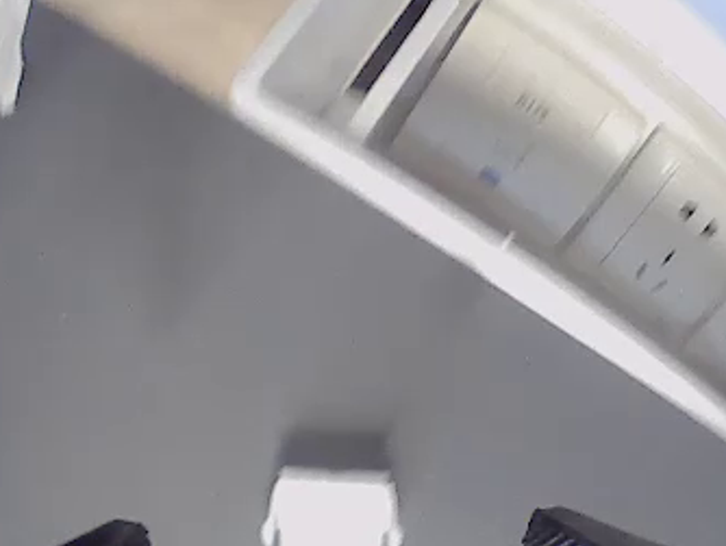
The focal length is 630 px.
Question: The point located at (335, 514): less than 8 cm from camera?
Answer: No.

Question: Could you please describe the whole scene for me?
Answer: A plain grey surface fills much of the view, with a long white-edged fixture running diagonally across the upper right that holds pale panels, some with small dark slots. A bright white object sits at the bottom centre, with dark gripper tips at the lower left and right edges. There is also a tan area near the top left and a small white item at the left edge.

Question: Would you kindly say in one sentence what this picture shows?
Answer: It shows a gripper's view of a grey surface beside a white-framed fixture with pale panels, some of which have dark slots.

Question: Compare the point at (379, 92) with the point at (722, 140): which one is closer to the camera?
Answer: The point at (379, 92).

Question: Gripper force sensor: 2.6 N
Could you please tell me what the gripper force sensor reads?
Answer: The gripper force sensor reads 2.6 N.

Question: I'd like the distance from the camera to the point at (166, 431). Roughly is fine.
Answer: 13 cm.

